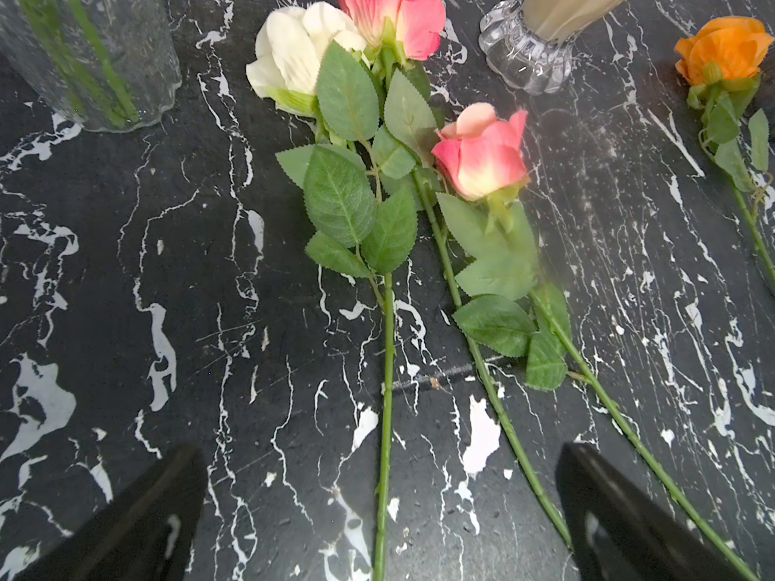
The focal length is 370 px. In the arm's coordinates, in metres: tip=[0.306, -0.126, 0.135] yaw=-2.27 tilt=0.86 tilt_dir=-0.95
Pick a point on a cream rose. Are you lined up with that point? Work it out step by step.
Cream rose: at (296, 55)
Spot straight below the gripper: (322, 428)
Error right in the image: about -0.032 m
Error up in the image: about 0.203 m
Image right, in the arm's axes = (cos(yaw), sin(yaw)) = (cos(-2.27), sin(-2.27)) = (-0.644, -0.765)
Image up, in the arm's axes = (-sin(yaw), cos(yaw)) = (0.765, -0.644)
Move = error right * image right + error up * image up = -0.032 * (-0.644, -0.765) + 0.203 * (0.765, -0.644) = (0.176, -0.106) m
Target = tip + move = (0.306, -0.126) + (0.176, -0.106) = (0.482, -0.232) m
Distance to move = sqrt(0.176^2 + (-0.106)^2) = 0.205 m
Lined up (within 0.02 m)? 0.205 >= 0.02, so no
